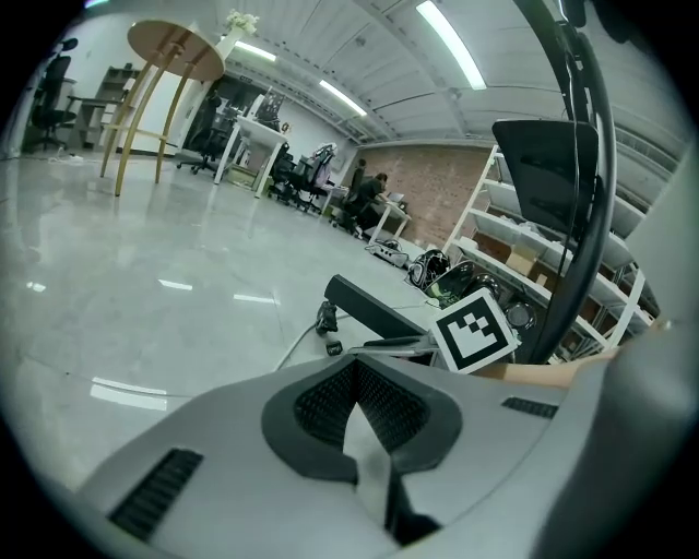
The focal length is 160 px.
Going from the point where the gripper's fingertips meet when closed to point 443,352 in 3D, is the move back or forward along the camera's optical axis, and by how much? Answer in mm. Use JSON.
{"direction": "forward", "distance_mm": 24}

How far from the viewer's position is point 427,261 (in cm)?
126.3

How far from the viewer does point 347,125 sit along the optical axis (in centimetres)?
401.8

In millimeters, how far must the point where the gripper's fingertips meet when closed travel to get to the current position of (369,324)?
199

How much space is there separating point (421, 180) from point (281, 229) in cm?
316.9

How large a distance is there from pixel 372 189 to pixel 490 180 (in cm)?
168.5

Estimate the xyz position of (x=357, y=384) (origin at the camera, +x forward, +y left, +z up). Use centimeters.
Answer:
(10.2, -0.4, -7.5)

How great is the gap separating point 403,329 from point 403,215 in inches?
110.24

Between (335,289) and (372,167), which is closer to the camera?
(335,289)

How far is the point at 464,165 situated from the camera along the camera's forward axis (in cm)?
228.4

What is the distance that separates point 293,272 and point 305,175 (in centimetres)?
235.0

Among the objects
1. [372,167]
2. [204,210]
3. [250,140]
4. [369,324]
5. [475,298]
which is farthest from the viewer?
[372,167]

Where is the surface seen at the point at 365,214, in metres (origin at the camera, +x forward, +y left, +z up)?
(2.648, -0.219, 1.028)

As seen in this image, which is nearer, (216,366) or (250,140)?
(216,366)

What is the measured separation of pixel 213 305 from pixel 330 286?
227 mm

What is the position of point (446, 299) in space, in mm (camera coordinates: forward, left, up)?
(1198, -741, -185)

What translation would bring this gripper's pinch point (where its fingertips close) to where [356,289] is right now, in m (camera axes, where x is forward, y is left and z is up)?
(0.201, 0.000, 0.028)

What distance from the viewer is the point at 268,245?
0.622 m

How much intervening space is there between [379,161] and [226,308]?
16.611ft

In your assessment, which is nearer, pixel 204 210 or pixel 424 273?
pixel 204 210

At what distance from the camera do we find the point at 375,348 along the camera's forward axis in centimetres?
20.1

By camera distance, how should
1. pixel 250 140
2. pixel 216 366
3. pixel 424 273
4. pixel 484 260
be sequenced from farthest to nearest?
pixel 250 140 → pixel 484 260 → pixel 424 273 → pixel 216 366

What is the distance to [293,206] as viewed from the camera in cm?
258.7

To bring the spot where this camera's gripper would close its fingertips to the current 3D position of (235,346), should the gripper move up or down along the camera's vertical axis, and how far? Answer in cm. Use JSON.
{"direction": "down", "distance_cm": 5.4}

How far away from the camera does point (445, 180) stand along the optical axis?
8.350ft

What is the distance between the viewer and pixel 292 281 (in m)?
0.471

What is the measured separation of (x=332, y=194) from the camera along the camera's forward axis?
15.188ft
